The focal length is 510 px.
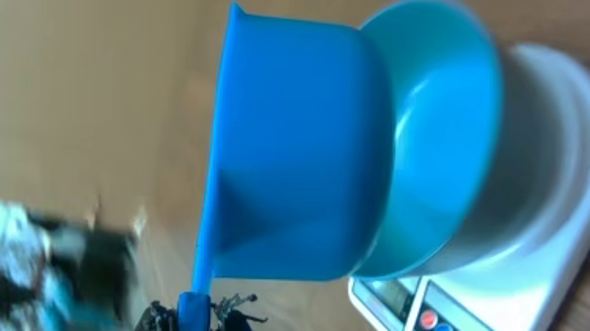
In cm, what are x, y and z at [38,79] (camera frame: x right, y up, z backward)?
(-49.2, 16.6, -90.6)

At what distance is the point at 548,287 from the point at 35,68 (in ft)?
2.955

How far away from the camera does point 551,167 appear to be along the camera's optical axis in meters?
0.277

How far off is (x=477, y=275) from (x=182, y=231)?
1.997 ft

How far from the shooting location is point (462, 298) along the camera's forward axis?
33.8 centimetres

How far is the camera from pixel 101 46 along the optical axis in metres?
0.943

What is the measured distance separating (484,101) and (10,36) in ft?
2.779

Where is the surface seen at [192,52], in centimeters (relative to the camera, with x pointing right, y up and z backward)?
(-21.7, 23.7, -104.1)

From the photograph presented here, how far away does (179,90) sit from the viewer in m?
1.057

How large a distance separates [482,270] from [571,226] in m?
0.055

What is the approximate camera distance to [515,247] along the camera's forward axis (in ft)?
0.978

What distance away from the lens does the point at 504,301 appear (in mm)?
313

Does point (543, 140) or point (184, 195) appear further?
point (184, 195)

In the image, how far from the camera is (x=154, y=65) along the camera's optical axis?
1012mm

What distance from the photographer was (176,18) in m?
1.002

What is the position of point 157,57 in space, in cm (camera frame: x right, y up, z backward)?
(-28.3, 22.3, -100.9)

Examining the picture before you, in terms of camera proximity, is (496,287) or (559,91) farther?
(496,287)

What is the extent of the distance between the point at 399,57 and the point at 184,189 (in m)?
0.613

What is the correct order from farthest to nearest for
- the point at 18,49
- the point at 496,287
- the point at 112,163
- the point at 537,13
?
the point at 112,163, the point at 18,49, the point at 537,13, the point at 496,287

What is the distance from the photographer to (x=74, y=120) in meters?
0.966

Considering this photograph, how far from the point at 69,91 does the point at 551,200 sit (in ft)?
2.912

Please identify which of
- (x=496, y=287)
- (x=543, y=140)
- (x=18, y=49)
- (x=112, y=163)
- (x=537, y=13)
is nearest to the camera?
(x=543, y=140)
